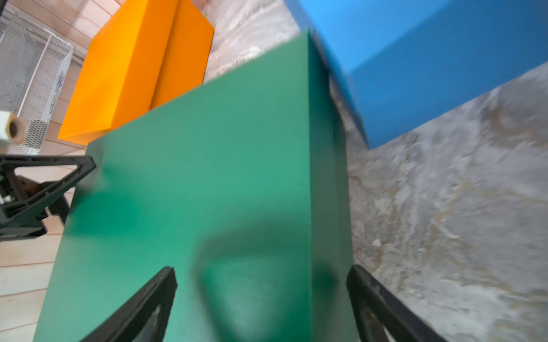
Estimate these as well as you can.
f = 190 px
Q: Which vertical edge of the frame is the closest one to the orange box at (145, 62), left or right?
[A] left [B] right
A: [A] left
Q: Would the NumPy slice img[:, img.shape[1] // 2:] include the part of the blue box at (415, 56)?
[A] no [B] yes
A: [B] yes
